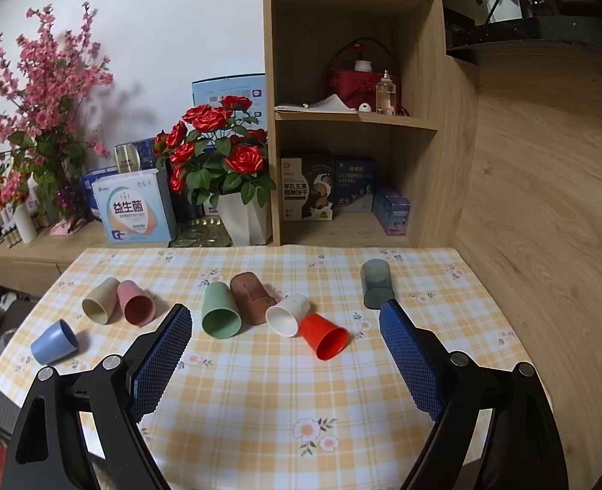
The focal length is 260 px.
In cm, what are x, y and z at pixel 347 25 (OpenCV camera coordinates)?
(17.8, -74.8, 66.6)

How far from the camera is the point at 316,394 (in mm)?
363

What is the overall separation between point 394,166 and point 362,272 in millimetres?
499

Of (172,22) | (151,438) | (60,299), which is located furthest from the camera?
(172,22)

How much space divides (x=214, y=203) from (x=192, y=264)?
0.585ft

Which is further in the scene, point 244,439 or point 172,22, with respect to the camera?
point 172,22

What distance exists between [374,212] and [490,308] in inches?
22.46

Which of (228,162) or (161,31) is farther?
(161,31)

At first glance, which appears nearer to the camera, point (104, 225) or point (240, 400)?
point (240, 400)

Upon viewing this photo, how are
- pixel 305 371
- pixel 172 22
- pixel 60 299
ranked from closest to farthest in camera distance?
pixel 305 371 < pixel 60 299 < pixel 172 22

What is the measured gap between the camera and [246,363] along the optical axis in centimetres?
40.9

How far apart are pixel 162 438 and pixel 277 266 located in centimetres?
46.7

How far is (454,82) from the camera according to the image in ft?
1.614

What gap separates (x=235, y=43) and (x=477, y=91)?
793mm

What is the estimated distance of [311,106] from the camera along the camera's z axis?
0.693 metres

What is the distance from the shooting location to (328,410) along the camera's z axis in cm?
33.8

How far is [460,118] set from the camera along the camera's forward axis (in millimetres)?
538

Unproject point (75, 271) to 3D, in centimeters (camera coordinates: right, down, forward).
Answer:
(-68.3, 8.9, 58.6)

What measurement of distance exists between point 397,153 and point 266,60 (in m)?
0.559

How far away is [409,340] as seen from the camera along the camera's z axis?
0.087 metres

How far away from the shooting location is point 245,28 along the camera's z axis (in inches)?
26.87

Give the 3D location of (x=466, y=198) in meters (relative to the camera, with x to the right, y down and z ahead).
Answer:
(0.482, -0.129, 0.647)

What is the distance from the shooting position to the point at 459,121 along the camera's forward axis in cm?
54.2
